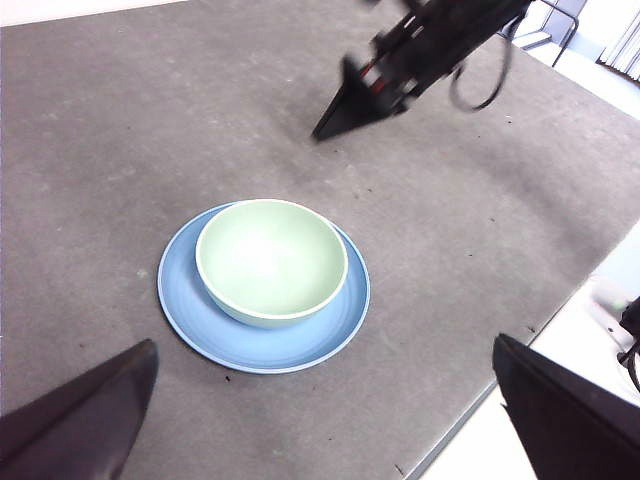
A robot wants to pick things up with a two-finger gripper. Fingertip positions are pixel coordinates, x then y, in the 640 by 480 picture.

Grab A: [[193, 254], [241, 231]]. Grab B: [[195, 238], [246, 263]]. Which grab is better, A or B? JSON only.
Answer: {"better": "B", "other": "finger_hits_object"}

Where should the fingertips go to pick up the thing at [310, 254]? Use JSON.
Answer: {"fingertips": [[231, 347], [255, 307]]}

